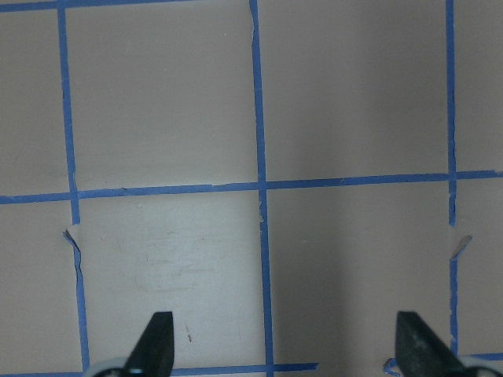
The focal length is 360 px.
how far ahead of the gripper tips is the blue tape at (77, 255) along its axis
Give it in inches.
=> 11.9 in.
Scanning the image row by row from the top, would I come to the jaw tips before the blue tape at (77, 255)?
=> No.
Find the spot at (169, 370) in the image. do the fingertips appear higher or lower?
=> Higher.
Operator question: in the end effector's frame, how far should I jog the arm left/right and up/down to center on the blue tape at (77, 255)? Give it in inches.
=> Left 9.4 in / down 2.4 in.
